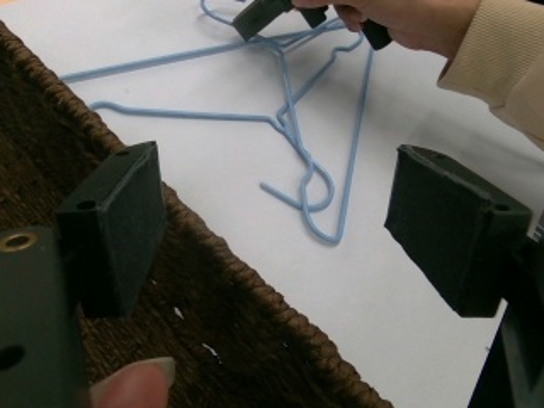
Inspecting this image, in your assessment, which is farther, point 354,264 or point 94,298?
point 354,264

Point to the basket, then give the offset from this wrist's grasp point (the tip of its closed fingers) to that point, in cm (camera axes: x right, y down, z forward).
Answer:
(7, 145), offset (-18.6, -3.7, 14.2)

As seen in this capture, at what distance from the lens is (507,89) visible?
31.2 cm

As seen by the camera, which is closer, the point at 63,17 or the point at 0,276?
the point at 0,276

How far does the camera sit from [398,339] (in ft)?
0.859

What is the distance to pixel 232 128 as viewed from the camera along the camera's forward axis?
321 mm

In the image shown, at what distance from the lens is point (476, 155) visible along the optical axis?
0.398m

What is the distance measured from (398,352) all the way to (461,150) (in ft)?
0.784

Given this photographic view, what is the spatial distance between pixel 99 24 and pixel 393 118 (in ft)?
1.006

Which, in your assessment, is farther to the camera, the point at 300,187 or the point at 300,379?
the point at 300,187

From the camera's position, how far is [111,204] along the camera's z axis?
3.03 inches

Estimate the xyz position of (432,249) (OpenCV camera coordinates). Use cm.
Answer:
(4.0, 1.1, 9.4)

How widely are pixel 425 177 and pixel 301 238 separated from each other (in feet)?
0.623

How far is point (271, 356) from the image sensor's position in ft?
0.470

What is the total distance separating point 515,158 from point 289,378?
1.294 ft

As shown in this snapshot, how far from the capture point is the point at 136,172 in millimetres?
92

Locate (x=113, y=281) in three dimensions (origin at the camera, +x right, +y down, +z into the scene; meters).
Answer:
(-0.034, 0.017, 0.078)

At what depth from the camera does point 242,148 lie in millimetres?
312
